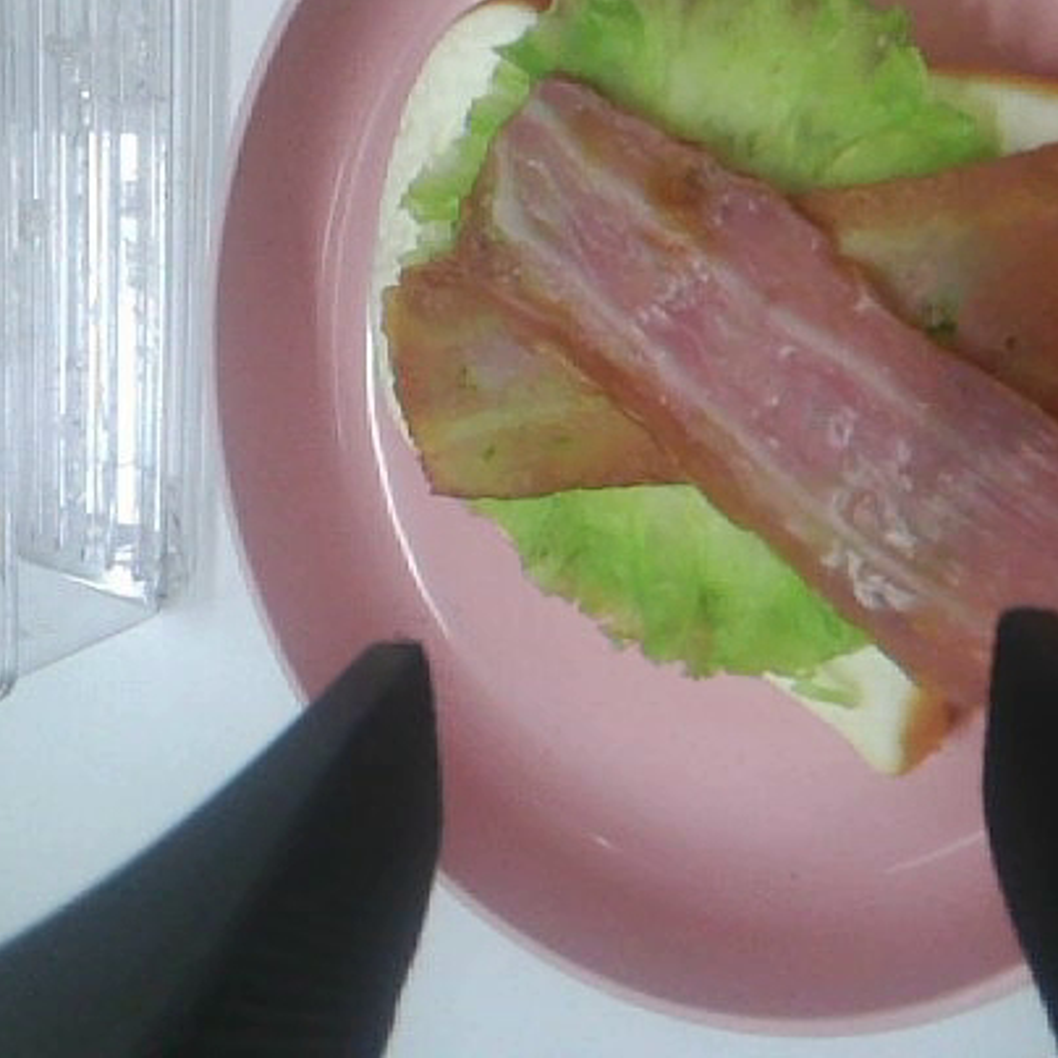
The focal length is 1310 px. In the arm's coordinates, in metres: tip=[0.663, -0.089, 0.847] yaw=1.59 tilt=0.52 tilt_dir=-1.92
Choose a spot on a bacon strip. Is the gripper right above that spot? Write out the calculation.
Bacon strip: pixel (915, 488)
Where the gripper would land: (928, 516)
Offset right in the image ≈ -0.002 m
Offset up in the image ≈ 0.004 m
Image right, in the arm's axes = (cos(yaw), sin(yaw)) = (cos(1.59), sin(1.59)) = (-0.019, 1.000)
Image up, in the arm's axes = (-sin(yaw), cos(yaw)) = (-1.000, -0.019)
Move = offset right · image right + offset up · image up = -0.002 · (-0.019, 1.000) + 0.004 · (-1.000, -0.019) = (-0.004, -0.002) m
New position = tip + move = (0.663, -0.089) + (-0.004, -0.002) = (0.659, -0.091) m
Length of the move = √((-0.004)² + (-0.002)²) = 0.004 m
Lined up (within 0.02 m)? 0.004 < 0.02, so yes
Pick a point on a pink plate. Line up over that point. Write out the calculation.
Pink plate: pixel (661, 828)
Where the gripper would land: (928, 516)
Offset right in the image ≈ -0.059 m
Offset up in the image ≈ -0.078 m
Image right, in the arm's axes = (cos(yaw), sin(yaw)) = (cos(1.59), sin(1.59)) = (-0.019, 1.000)
Image up, in the arm's axes = (-sin(yaw), cos(yaw)) = (-1.000, -0.019)
Move = offset right · image right + offset up · image up = -0.059 · (-0.019, 1.000) + (-0.078) · (-1.000, -0.019) = (0.079, -0.058) m
New position = tip + move = (0.663, -0.089) + (0.079, -0.058) = (0.742, -0.147) m
Length of the move = √(0.079² + (-0.058)²) = 0.098 m
Lined up to begin with (within 0.02 m)? 0.098 ≥ 0.02, so no
